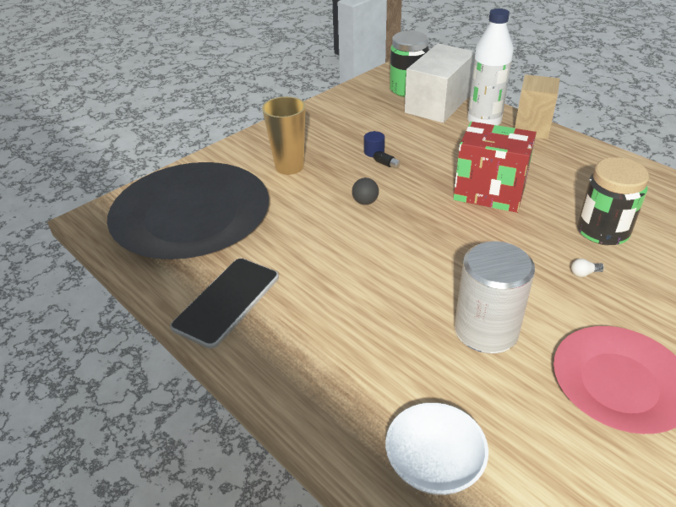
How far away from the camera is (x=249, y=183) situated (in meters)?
0.943

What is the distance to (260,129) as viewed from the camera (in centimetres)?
109.2

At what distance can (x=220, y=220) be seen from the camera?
2.932 ft

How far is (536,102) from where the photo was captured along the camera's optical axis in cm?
100.5

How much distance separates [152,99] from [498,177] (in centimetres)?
202.1

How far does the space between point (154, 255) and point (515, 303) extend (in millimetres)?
464

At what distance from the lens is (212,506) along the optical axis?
1.233 m

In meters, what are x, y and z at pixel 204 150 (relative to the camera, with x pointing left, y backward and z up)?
(0.225, -1.044, 0.173)

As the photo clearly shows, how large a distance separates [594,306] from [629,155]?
0.367 m

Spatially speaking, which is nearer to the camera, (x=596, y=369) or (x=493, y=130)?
(x=596, y=369)

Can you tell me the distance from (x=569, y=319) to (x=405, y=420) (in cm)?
25.7

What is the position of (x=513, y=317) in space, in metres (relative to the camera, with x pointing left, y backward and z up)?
(-0.187, -0.661, -0.068)

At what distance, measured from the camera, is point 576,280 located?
2.574ft

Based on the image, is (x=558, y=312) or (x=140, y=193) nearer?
(x=558, y=312)

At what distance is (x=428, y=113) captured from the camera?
109.4 centimetres

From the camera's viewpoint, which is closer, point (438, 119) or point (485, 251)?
point (485, 251)

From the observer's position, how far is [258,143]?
1.058 m
